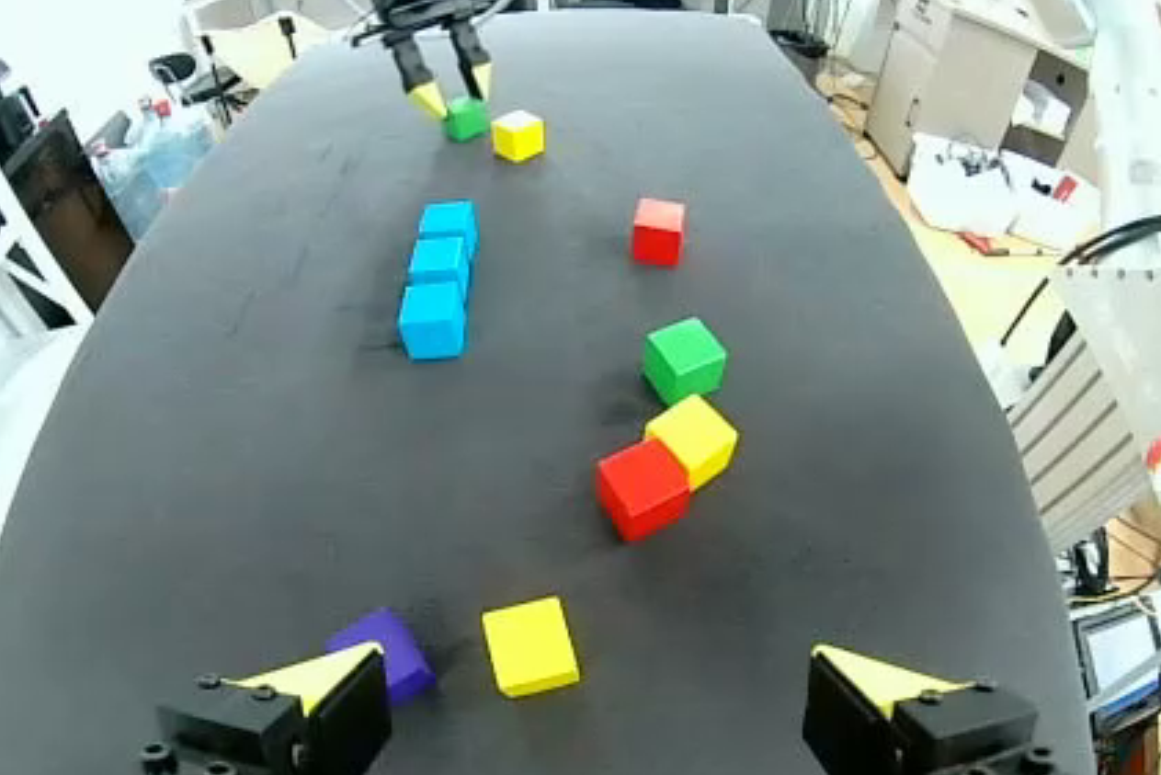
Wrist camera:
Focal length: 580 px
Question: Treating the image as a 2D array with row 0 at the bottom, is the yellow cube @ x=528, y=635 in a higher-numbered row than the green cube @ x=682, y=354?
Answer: no

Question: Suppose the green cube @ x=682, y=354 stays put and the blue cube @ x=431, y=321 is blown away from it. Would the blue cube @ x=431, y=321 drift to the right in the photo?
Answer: no

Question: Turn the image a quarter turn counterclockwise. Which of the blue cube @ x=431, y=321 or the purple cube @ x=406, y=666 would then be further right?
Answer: the purple cube

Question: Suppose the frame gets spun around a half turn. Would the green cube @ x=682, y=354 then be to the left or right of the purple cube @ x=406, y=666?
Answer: left

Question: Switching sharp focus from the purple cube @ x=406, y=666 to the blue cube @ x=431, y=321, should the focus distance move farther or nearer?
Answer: farther

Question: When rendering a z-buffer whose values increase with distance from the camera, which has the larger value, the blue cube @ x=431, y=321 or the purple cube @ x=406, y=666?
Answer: the blue cube

